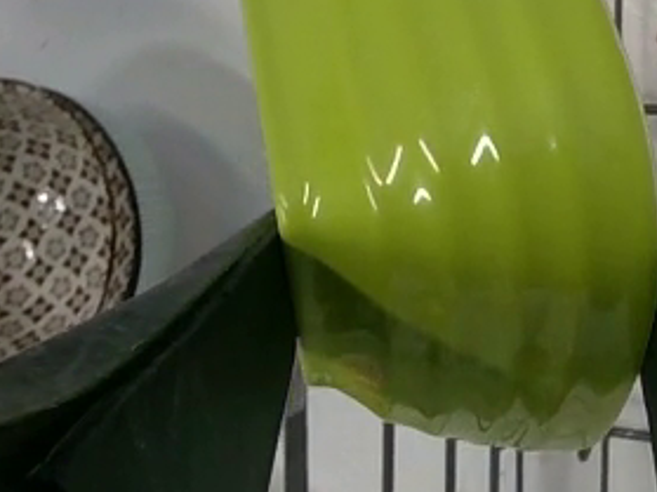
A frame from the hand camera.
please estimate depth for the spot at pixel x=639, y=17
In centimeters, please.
30.5 cm
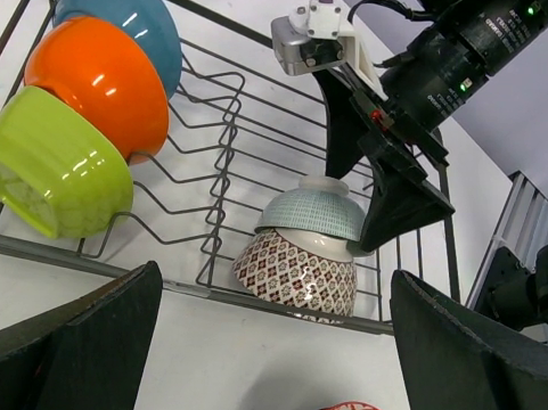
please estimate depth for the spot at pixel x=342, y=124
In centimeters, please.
38.3 cm
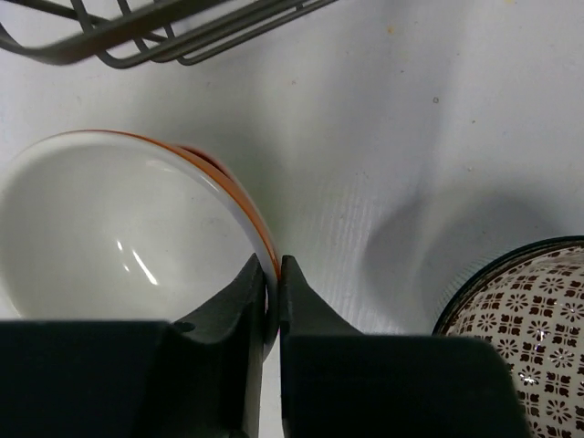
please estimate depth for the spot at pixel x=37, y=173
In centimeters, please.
12.7 cm
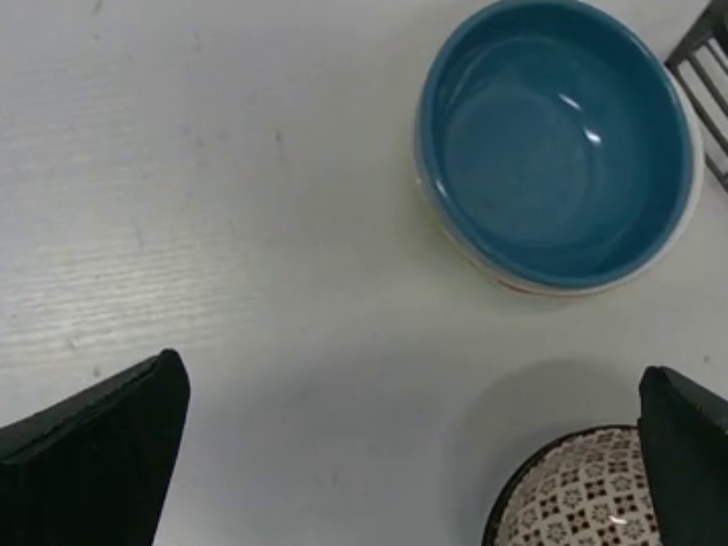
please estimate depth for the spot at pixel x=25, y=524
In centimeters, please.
9.7 cm
